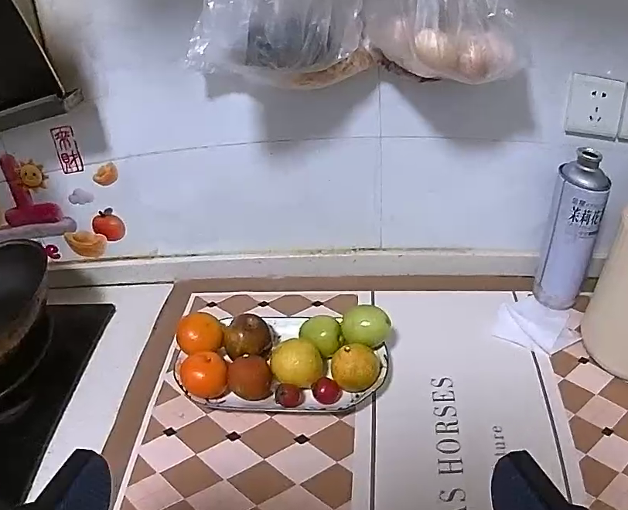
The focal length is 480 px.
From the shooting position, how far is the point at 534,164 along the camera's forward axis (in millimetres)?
637

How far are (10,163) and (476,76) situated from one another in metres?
0.716

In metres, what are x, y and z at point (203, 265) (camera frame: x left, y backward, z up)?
(0.184, -0.781, -0.015)

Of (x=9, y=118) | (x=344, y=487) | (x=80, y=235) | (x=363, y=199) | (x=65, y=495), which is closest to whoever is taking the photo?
(x=65, y=495)

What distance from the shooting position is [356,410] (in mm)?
559

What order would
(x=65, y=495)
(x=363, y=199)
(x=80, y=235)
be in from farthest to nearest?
1. (x=80, y=235)
2. (x=363, y=199)
3. (x=65, y=495)

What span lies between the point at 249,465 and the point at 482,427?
280 mm

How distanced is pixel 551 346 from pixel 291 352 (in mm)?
360

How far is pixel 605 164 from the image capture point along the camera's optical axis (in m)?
0.613

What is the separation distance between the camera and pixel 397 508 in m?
0.447

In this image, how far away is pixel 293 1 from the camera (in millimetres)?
441

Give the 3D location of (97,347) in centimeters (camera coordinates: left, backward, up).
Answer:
(33.9, -68.2, -13.7)

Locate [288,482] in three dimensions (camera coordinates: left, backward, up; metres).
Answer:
(0.028, -0.484, -0.249)

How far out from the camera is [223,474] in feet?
1.629

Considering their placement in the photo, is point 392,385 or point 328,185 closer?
point 392,385

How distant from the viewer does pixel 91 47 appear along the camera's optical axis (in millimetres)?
572

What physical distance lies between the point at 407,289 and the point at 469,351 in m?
0.155

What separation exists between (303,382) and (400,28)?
0.429 meters

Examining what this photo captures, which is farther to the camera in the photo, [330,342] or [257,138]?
[257,138]

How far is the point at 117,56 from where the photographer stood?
0.581 m

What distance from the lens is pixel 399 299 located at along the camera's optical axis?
0.721 metres

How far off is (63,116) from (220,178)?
268 millimetres

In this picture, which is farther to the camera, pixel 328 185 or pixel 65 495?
pixel 328 185
